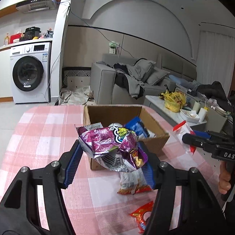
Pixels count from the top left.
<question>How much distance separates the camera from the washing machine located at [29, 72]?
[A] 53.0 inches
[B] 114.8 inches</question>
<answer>A</answer>
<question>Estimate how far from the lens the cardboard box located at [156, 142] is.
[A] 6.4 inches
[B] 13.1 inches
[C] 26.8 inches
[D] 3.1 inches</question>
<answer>B</answer>
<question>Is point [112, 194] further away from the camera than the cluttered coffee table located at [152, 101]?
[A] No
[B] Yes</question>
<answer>A</answer>
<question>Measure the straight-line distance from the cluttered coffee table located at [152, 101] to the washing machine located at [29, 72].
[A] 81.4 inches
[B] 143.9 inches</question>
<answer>A</answer>
